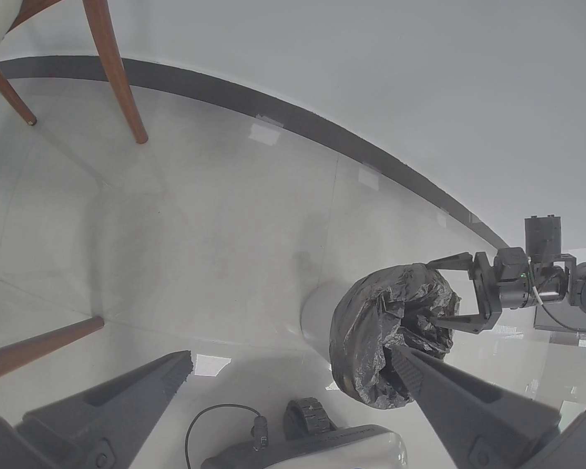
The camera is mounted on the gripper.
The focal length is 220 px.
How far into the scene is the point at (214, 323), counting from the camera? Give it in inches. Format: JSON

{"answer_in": 16.0}

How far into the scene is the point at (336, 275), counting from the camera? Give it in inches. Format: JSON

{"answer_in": 20.8}

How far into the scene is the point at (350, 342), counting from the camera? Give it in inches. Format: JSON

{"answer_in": 10.2}

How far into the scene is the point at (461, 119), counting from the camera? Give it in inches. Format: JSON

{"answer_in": 14.1}

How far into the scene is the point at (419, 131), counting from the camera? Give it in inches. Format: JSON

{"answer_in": 17.0}

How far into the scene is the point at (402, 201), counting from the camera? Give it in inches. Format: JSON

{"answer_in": 25.9}

